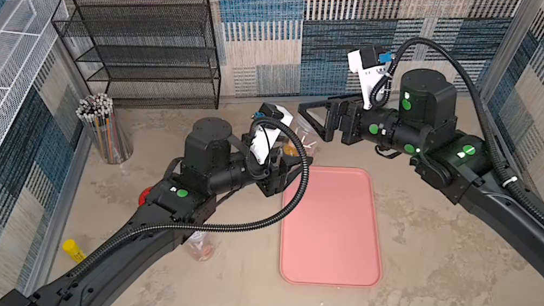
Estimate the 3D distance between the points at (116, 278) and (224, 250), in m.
0.48
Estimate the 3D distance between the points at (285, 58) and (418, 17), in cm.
36.9
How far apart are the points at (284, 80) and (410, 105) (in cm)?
71.4
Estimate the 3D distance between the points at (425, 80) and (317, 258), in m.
0.52
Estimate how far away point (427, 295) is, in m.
0.87
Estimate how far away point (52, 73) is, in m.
1.07
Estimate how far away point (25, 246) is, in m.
0.93
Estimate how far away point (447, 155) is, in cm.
52.4
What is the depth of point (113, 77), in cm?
117.4
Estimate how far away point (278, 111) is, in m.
0.64
